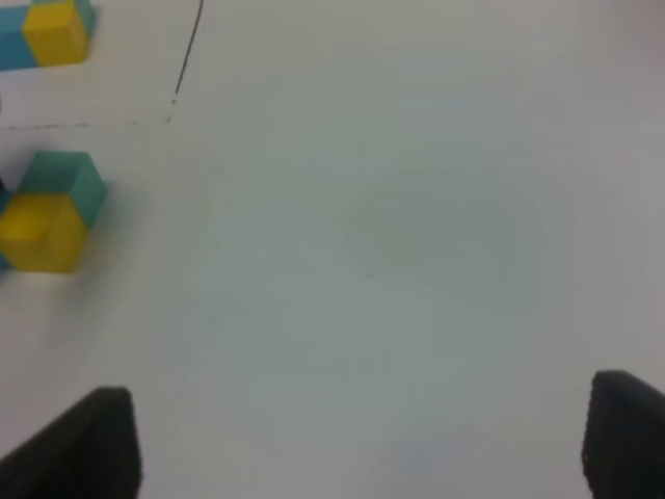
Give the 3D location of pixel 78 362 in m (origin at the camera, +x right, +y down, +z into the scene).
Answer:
(-0.130, 0.056, 0.325)

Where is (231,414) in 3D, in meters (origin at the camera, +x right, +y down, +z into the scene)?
(-0.048, 0.077, 0.302)

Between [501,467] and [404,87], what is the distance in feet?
0.876

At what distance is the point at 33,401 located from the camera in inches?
12.37

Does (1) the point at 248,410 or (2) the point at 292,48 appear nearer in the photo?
(1) the point at 248,410

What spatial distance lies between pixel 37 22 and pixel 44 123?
3.36 inches

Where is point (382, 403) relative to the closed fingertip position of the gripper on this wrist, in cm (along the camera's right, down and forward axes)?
(2.1, 4.1, 18.0)

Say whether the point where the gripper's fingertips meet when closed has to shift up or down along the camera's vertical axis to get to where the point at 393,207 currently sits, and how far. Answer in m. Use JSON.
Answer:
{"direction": "up", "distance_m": 0.058}

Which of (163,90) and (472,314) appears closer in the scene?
(472,314)

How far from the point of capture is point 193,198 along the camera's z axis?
391 millimetres

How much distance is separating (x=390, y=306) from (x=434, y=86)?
0.184 meters

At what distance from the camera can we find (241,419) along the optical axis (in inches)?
11.82

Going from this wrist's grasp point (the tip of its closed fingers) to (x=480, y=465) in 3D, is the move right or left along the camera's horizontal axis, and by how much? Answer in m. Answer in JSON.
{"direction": "right", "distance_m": 0.062}

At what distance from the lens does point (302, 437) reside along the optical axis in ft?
0.961

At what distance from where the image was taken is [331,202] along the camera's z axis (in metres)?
0.382

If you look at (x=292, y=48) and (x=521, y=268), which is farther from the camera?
(x=292, y=48)

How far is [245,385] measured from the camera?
0.311 m

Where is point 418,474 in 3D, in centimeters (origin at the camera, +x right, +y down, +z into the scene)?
(3.9, 9.8, 27.9)

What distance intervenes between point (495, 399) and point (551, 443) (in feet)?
0.099

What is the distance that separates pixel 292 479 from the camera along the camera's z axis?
281mm

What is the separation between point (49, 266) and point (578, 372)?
291 mm

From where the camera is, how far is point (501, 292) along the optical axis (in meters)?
0.334

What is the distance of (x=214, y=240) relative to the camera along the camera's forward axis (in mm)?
369

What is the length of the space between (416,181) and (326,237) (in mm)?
69

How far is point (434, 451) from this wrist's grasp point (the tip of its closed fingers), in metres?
0.180
